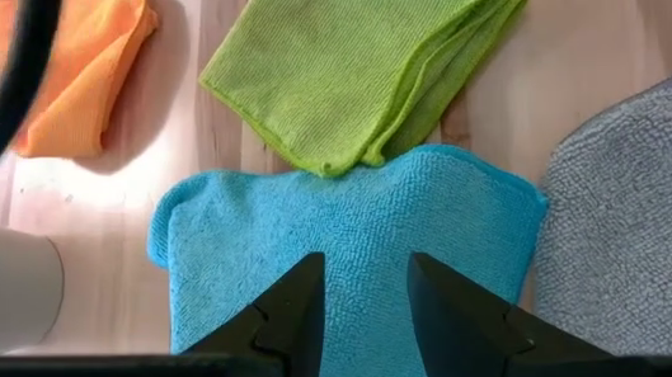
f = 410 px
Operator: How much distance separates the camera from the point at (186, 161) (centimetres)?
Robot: 29.5
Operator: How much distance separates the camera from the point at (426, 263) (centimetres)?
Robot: 9.8
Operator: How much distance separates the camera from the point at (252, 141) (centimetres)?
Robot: 27.3
